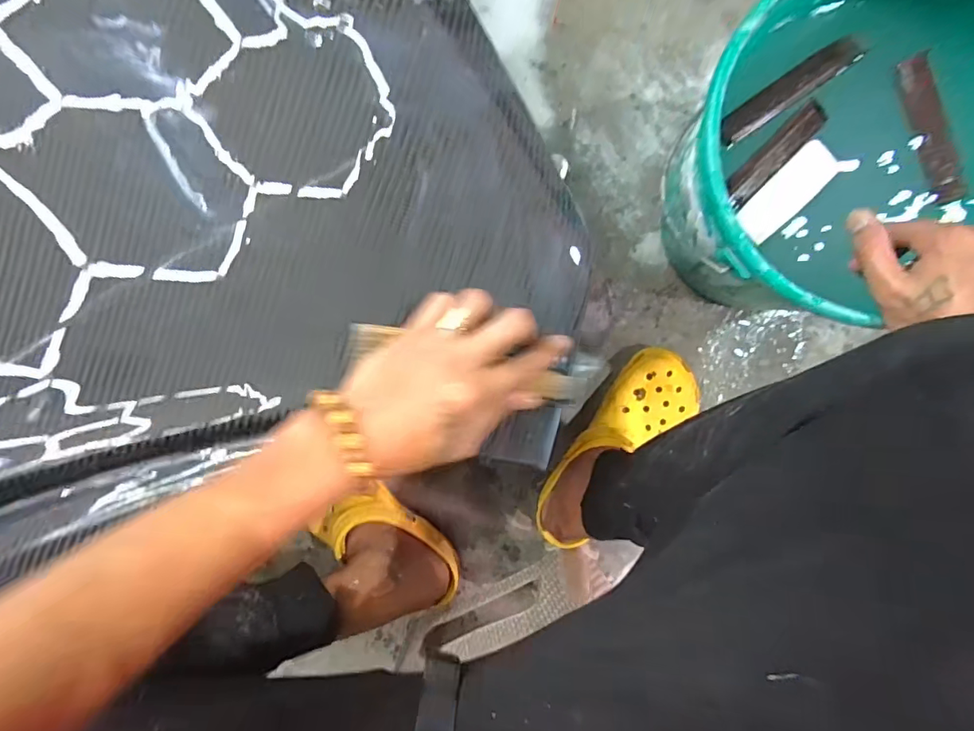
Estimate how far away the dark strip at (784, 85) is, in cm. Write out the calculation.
Endpoints: (720, 138), (857, 42)
Actual span ≈ 13.8 cm
Span in pixels = √((857 - 720)² + (138 - 42)²) = 167 px
Focal length ≈ 510 px
Distance from the camera = focal length × actual span / span in pixels = 510 × 13.8 / 167 = 42.1 cm
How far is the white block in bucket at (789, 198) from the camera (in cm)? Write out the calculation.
Endpoints: (745, 233), (830, 151)
Actual span ≈ 9.6 cm
Span in pixels = √((830 - 745)² + (233 - 151)²) = 118 px
Distance from the camera = focal length × actual span / span in pixels = 510 × 9.6 / 118 = 41.5 cm
